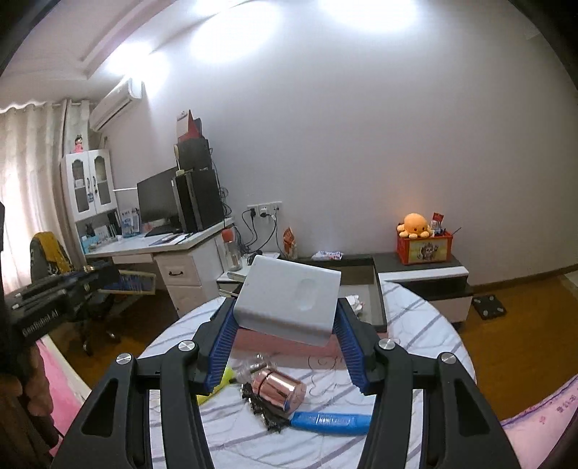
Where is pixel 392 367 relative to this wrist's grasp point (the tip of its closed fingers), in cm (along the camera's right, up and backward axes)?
(3.4, -0.3, 7.0)

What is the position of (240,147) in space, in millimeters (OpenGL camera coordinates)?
(-287, 657, -1346)

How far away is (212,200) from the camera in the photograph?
1.353 metres

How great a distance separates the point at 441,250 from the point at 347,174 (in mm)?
710

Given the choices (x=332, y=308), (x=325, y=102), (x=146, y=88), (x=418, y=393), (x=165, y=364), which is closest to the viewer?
(x=165, y=364)

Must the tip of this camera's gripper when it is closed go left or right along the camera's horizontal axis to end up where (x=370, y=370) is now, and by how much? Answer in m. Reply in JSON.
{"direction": "right", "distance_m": 0.028}

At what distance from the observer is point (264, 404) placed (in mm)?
218

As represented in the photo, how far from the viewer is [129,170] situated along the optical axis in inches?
65.88

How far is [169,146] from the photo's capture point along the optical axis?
4.846 feet

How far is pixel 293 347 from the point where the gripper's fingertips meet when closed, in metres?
0.211

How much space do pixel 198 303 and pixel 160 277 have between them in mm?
1138

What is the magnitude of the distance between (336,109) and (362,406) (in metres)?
1.378

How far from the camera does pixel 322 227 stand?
1397 mm

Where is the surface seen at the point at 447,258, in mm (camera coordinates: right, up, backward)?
(940, -65, -1033)

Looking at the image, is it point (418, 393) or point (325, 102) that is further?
point (325, 102)

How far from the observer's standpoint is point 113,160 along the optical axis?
1.701 m

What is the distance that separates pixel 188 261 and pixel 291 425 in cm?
104.2

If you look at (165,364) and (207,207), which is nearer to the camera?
(165,364)

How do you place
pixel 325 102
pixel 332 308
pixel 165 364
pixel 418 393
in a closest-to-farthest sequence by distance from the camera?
pixel 165 364 < pixel 332 308 < pixel 418 393 < pixel 325 102

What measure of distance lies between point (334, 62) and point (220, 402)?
5.231 feet

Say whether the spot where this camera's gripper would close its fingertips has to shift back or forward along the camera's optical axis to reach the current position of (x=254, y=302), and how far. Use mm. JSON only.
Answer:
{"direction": "back", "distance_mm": 27}

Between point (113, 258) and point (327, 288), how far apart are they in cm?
176.6

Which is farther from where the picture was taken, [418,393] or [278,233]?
[278,233]

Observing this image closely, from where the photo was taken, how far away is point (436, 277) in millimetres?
934

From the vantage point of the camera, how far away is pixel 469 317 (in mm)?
1024

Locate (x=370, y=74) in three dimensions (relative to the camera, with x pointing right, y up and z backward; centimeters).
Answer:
(51.7, 104.3, -97.3)

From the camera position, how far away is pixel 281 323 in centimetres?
9.7
